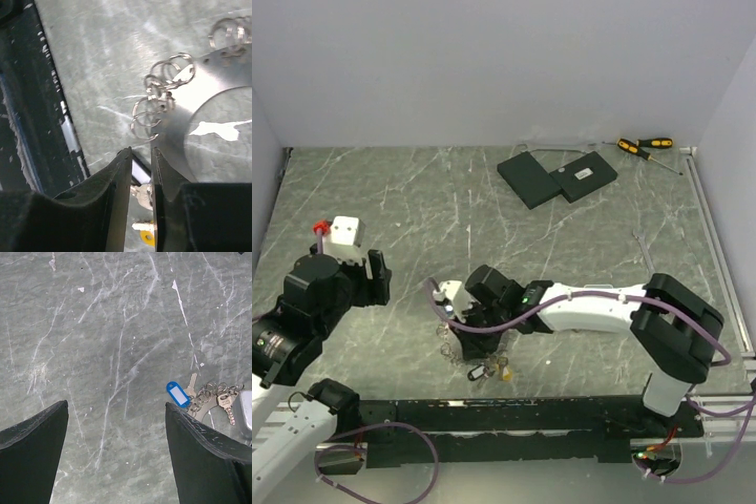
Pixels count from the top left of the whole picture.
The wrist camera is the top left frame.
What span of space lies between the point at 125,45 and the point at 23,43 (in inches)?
4.06

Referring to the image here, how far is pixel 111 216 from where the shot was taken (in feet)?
0.27

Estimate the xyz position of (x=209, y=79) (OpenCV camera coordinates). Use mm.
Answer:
(58, -33, 153)

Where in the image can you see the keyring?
(218,73)

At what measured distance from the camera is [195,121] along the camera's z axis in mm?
163

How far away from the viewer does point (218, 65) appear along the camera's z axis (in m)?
0.15

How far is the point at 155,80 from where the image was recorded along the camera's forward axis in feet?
0.56

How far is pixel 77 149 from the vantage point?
0.22 metres

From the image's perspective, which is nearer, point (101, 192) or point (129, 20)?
point (101, 192)

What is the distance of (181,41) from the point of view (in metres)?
0.16

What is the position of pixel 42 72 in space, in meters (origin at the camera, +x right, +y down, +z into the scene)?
(-0.075, -0.049, 0.216)

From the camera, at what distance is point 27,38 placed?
0.709ft

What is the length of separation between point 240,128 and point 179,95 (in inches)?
1.93

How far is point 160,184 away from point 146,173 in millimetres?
106

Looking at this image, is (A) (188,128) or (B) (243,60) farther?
(A) (188,128)

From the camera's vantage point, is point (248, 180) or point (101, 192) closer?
point (101, 192)

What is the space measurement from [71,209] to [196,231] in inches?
1.00

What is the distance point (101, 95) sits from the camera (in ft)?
0.64
